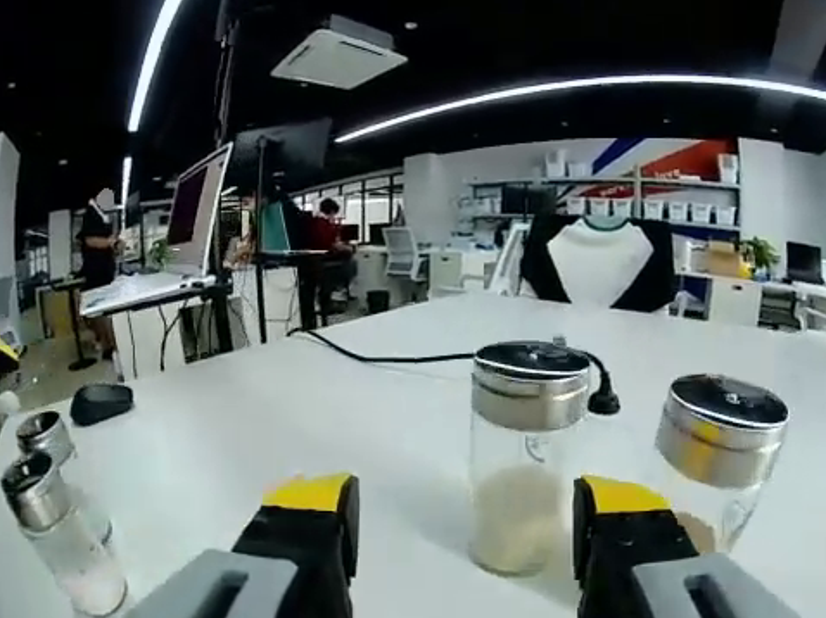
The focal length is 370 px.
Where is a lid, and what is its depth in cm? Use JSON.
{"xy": [529, 382], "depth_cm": 14.3}
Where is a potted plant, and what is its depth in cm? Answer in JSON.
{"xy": [756, 249], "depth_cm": 214.9}
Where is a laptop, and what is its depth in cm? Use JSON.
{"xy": [196, 201], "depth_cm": 55.5}
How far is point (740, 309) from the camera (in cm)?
197.0
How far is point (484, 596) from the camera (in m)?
0.150
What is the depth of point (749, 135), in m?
3.237
